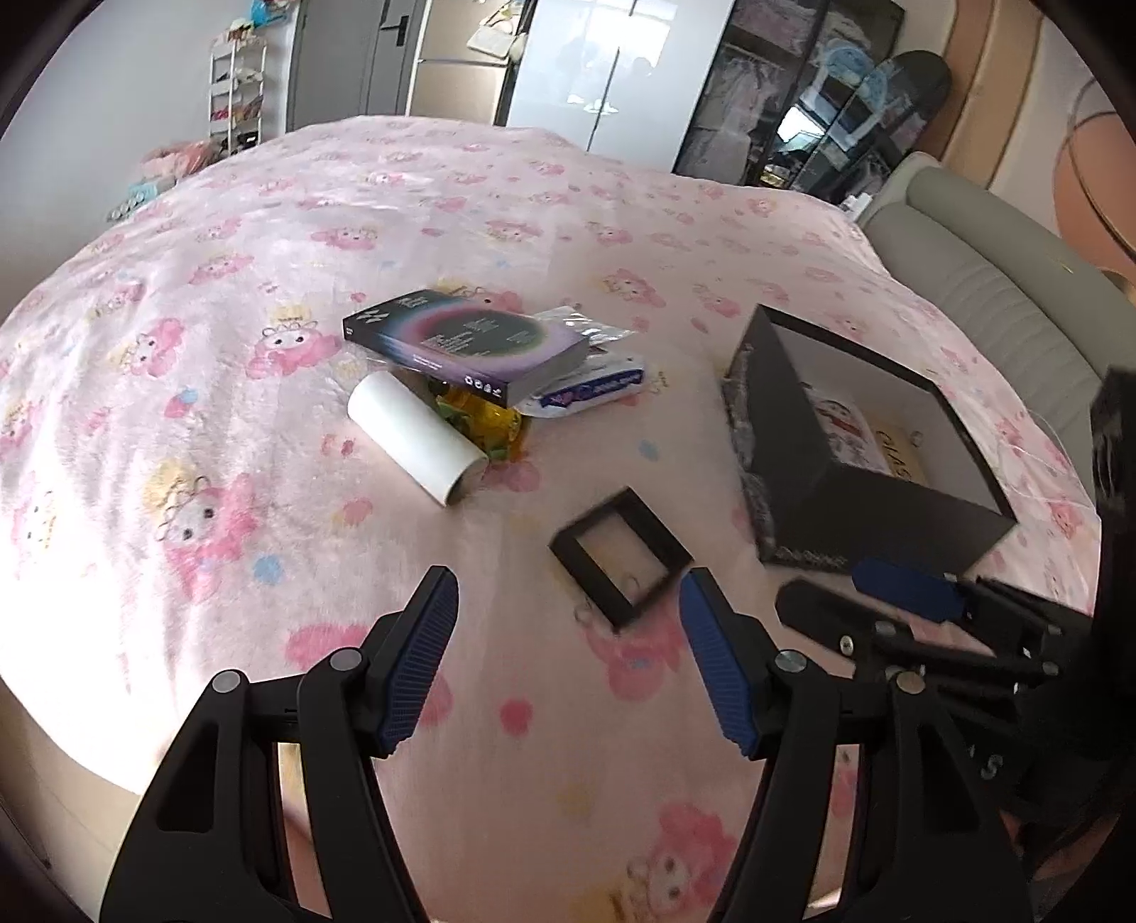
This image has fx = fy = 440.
Compute the position of the white roll relative to the camera in inches. Axis convention: x right, y up, z forward.
-3.7, 0.6, 10.3
From the gripper camera's point of view, where exactly is the dark purple book? Please answer with x, y, z in inches using the axes x right, y up, z forward.
-2.8, 3.3, 11.6
Write the position of the yellow wrapper relative to the camera as x, y, z, in inches, using the axes x right, y up, z forward.
-2.2, 1.0, 11.6
Identify the blue-white packet and give its position relative to the camera as x, y, z in inches, using the axes x right, y up, z forward.
0.6, 2.2, 12.7
